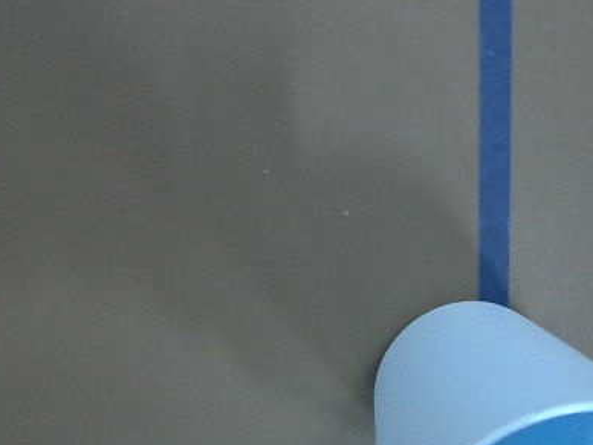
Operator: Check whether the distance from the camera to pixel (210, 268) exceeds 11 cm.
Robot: Yes.
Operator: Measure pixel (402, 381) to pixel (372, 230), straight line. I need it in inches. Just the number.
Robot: 1.8
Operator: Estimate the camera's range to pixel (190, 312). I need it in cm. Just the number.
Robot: 21.5
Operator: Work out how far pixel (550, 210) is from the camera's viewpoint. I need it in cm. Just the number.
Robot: 21.2
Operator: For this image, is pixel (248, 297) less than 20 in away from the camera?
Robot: Yes.
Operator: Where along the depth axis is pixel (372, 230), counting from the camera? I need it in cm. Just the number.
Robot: 21.1
